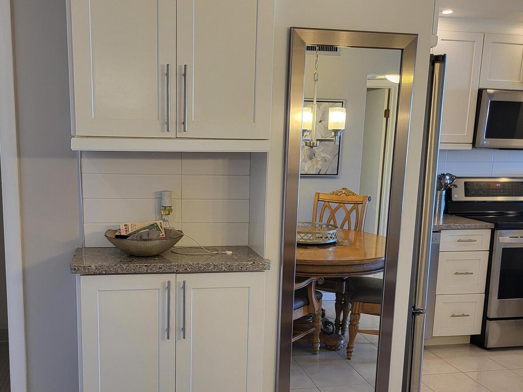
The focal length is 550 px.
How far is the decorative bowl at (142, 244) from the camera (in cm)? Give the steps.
Endpoints: (104, 236), (183, 234)
Actual span ~ 30.4 cm
Apparent span = sqrt((183 - 104)**2 + (236 - 234)**2) = 79 px
Distance from the camera = focal length * actual span / apparent span = 550 * 30.4 / 79 = 211.6 cm
